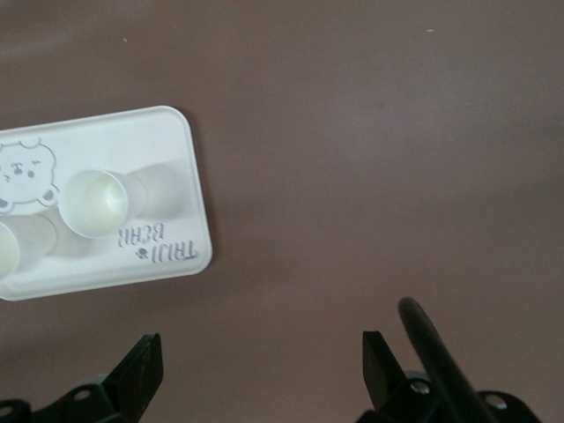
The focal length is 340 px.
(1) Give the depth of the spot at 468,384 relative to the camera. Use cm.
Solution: Looking through the camera, the spot at 468,384 is about 9.7cm away.
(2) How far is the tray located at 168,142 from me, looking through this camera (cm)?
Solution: Along the camera's viewing axis, the tray located at 168,142 is 43.9cm out.
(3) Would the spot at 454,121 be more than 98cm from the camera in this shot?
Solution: no
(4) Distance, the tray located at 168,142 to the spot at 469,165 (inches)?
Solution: Straight-line distance, the tray located at 168,142 to the spot at 469,165: 15.6in.
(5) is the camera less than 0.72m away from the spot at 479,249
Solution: yes
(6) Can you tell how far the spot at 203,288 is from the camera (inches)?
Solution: The spot at 203,288 is at a depth of 18.5in.
